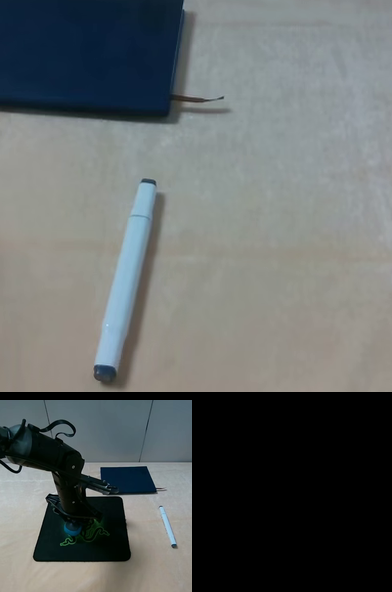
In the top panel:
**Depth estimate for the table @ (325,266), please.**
39.4 cm

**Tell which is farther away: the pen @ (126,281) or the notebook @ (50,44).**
The notebook

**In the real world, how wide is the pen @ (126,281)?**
1.8 cm

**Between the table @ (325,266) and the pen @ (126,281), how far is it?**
15.2 cm

